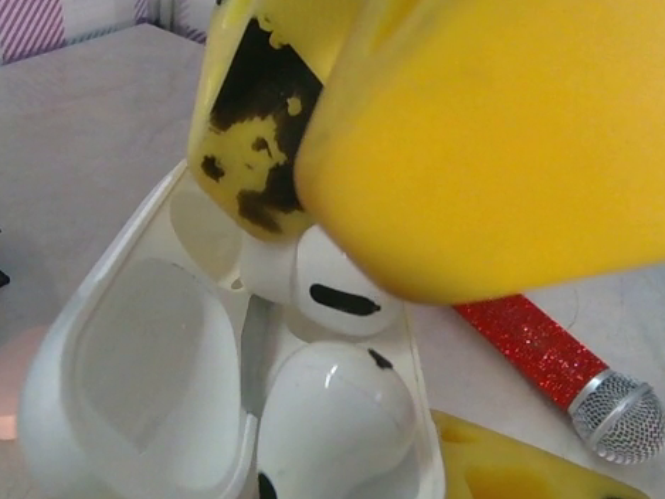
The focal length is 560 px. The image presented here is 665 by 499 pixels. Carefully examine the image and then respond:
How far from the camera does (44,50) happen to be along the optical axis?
0.630 meters

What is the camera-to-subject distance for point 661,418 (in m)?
0.310

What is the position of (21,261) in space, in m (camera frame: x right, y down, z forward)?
(-0.201, 0.008, 0.361)

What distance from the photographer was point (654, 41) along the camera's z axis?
0.027 metres

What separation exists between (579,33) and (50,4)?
72.1cm

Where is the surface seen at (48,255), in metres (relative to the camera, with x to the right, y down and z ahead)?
(-0.189, 0.004, 0.371)

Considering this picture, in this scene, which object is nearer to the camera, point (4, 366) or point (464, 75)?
point (464, 75)

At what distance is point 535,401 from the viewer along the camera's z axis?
358 millimetres

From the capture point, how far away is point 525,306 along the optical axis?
370 millimetres

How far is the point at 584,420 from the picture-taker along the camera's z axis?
32.2 centimetres

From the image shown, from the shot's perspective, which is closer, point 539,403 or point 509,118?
point 509,118

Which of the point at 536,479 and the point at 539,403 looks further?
the point at 539,403

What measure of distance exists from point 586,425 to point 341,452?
32.0cm

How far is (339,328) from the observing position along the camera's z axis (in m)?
0.069

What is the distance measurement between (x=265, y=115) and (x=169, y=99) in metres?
0.555

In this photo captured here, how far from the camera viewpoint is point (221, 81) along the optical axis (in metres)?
0.061

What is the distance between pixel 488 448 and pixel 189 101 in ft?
1.857
